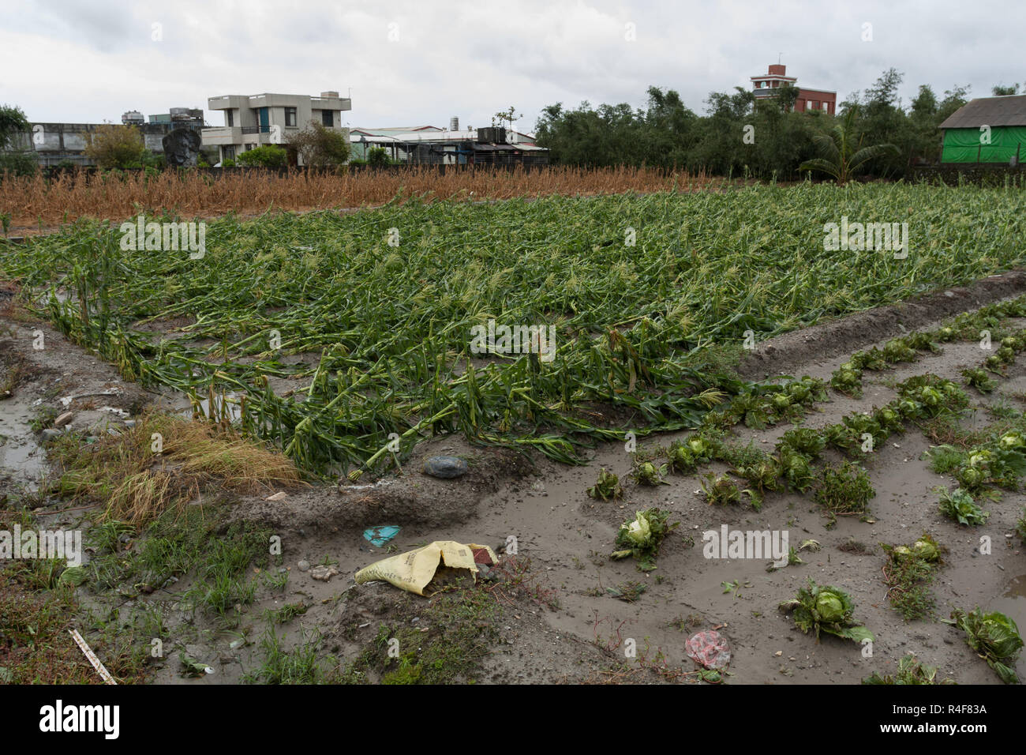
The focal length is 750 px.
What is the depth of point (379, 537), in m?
3.72
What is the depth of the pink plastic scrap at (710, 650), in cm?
288.9
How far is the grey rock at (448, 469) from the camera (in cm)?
411.3
